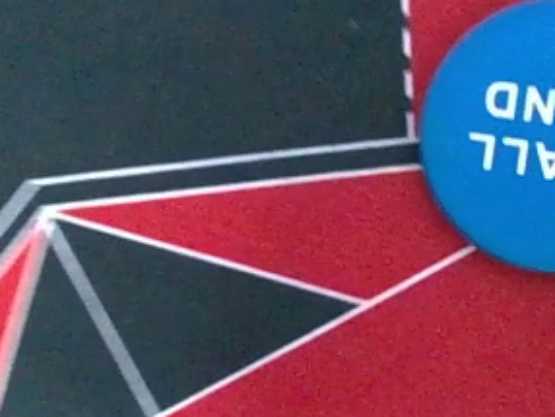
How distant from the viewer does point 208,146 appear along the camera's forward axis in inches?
5.51

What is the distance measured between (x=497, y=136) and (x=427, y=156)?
0.040 feet

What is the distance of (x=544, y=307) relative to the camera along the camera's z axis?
0.451ft

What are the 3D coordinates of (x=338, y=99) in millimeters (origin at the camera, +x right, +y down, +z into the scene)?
(11, -19, 142)

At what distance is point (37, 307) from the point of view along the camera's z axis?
13.4 cm

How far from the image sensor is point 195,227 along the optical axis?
0.451 feet

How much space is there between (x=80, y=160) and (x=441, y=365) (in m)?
0.07

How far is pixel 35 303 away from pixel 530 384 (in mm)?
90

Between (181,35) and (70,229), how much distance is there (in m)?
0.04

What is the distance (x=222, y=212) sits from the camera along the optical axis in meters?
0.14

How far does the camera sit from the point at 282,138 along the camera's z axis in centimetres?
14.1

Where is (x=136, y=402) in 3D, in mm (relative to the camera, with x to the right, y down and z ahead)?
(-25, 35, 132)

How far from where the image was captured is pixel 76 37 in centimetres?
14.2

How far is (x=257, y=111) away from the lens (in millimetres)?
141

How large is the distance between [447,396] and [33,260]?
79 mm

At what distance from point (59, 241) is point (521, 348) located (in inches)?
3.36

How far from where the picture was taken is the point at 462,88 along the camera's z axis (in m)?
0.14

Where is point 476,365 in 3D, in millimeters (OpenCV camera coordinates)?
(35, 28, 136)
